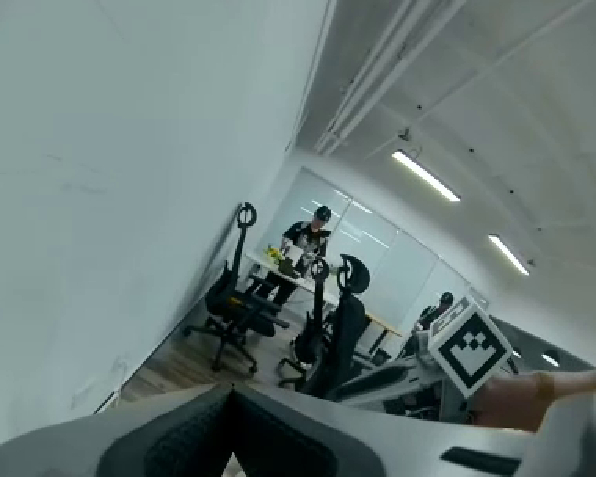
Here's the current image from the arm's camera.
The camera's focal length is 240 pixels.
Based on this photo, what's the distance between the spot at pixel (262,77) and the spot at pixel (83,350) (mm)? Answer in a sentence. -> As the crow flies, the spot at pixel (262,77) to the spot at pixel (83,350) is 974 mm.
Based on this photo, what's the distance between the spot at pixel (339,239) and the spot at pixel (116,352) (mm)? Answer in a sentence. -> As the crow flies, the spot at pixel (339,239) to the spot at pixel (116,352) is 4000 mm.
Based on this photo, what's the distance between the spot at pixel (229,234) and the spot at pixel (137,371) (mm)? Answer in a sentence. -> As the crow flies, the spot at pixel (229,234) to the spot at pixel (137,371) is 1258 mm.
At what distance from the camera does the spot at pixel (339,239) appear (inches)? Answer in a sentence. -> In camera coordinates, the spot at pixel (339,239) has a depth of 170.6 in.
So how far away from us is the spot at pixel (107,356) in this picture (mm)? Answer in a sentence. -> From where the picture was taken, the spot at pixel (107,356) is about 510 mm away.
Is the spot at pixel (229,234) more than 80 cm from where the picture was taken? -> Yes.
